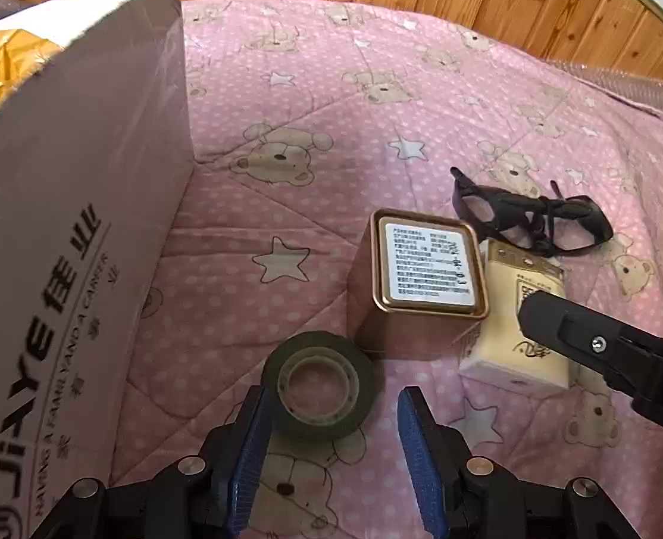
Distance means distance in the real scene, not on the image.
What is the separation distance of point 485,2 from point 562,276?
1.521 feet

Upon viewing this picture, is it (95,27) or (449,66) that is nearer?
(95,27)

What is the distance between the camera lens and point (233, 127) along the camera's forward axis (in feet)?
0.776

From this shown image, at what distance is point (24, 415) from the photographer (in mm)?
63

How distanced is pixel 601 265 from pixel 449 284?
186 mm

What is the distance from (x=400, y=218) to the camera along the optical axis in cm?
14.7

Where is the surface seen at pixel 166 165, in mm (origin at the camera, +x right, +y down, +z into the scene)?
(-78, -51, 158)

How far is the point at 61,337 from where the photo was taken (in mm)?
84

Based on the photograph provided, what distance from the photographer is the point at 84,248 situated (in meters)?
0.095

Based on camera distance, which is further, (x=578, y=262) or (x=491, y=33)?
(x=491, y=33)

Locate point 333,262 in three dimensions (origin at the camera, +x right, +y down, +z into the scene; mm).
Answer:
(1, -3, 187)

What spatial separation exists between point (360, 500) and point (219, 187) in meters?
0.179

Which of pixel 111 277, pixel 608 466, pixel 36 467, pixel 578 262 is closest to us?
pixel 36 467

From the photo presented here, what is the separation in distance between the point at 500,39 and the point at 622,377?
1.828 feet

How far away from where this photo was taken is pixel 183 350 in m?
0.152

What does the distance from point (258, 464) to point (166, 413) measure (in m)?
0.068

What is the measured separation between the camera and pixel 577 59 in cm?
44.0

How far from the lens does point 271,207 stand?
20.2 centimetres

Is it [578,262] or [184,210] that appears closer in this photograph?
[184,210]

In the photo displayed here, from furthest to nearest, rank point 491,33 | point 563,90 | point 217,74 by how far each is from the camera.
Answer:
point 491,33, point 563,90, point 217,74

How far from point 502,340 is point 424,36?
1.365ft

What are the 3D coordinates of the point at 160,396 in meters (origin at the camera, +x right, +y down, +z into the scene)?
(-0.074, 0.053, 0.139)

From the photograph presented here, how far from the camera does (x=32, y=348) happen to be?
0.228 feet
